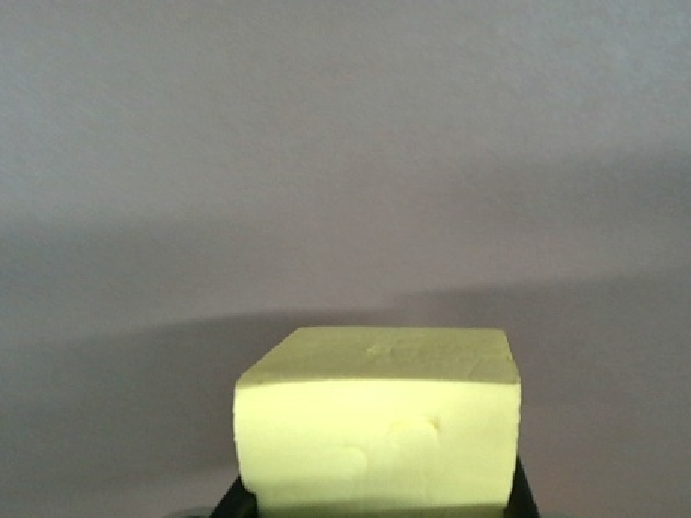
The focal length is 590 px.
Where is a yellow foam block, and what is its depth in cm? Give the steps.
Location: (377, 435)
Opposite edges: (243, 479), (511, 479)
Apparent size = 511 - 243 = 268 px
True size ~ 5.9 cm
Distance from the camera = focal length * true size / apparent size = 590 * 5.9 / 268 = 13.0 cm
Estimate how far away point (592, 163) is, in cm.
25.8
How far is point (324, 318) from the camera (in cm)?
25.7
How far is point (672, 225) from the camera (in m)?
0.269
